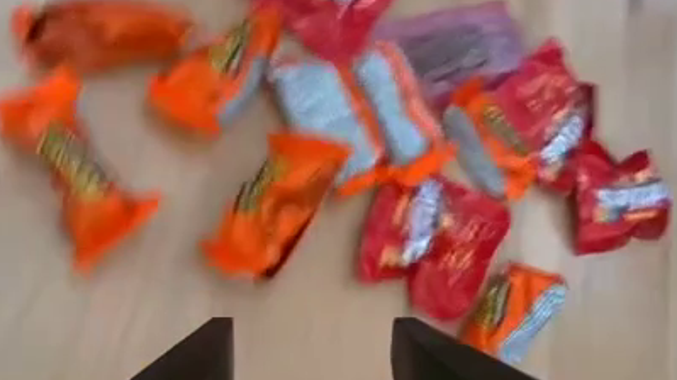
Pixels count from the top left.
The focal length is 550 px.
Operator: To drag the red wrapper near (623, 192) across to the pinkish-mauve candy, does it go up or down in the image?
Options: up | down
Robot: up
Operator: If we want the gripper closer to the red wrapper, do we nudge it right or left?
Options: right | left
Robot: right
Operator: Would the fingertips overshoot the level of the pinkish-mauve candy were the gripper moved 20 cm forward along its axis?
Options: Yes | No
Robot: No
Operator: Can you tell if the pinkish-mauve candy is to the left of your hand?
Options: No | Yes
Robot: No
